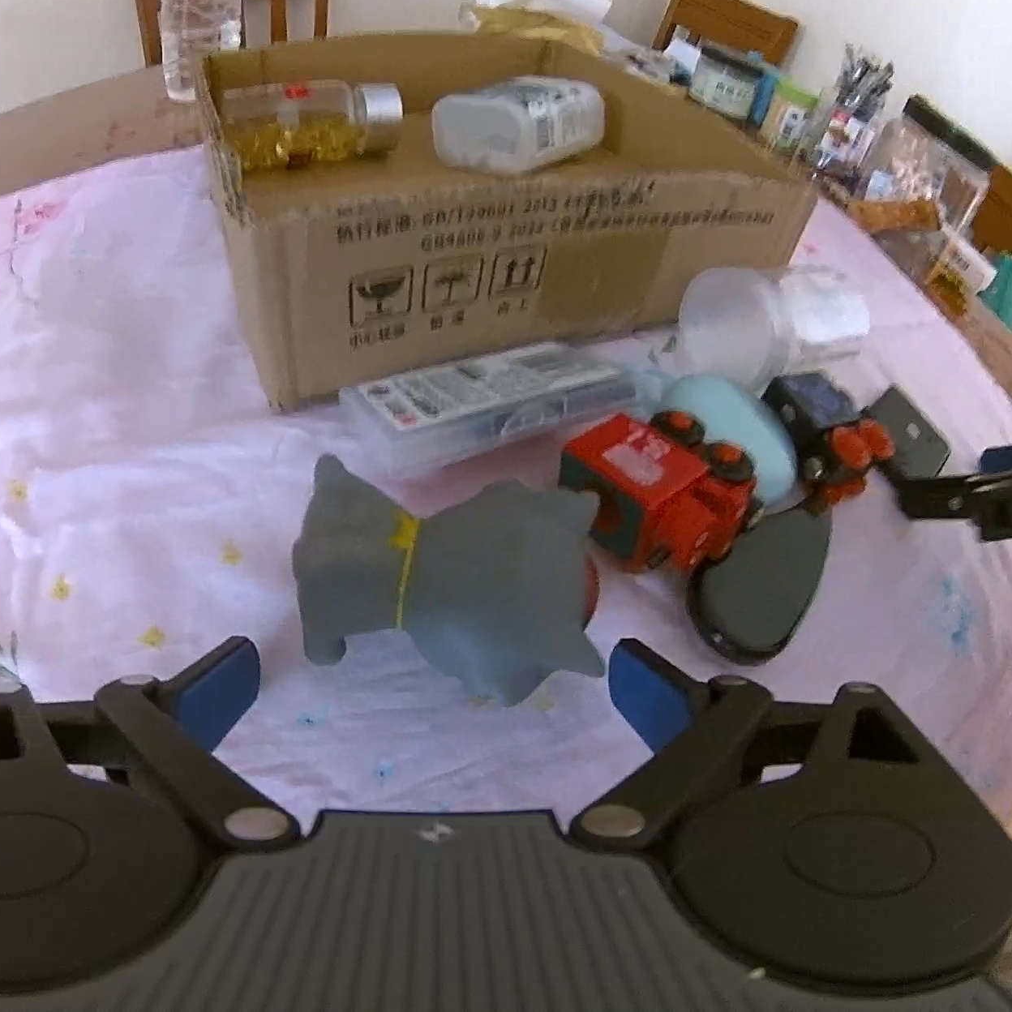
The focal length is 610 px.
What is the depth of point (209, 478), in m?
0.183
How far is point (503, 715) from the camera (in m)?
0.155
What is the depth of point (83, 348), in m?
0.209
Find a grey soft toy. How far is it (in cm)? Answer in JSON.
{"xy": [493, 589], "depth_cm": 13.0}
